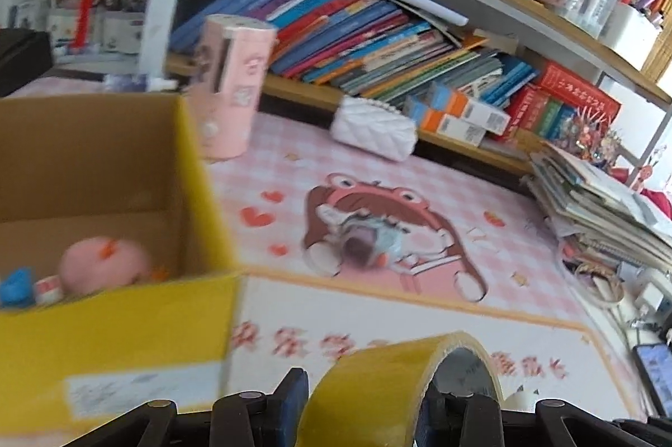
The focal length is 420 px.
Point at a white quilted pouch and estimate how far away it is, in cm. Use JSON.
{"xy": [372, 126], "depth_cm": 57.8}
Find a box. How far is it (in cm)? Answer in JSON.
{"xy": [11, 181], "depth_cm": 25.5}
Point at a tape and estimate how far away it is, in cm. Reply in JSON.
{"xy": [359, 418], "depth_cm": 10.9}
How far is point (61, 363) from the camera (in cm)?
15.2
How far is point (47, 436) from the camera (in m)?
0.181
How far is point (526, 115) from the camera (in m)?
0.739
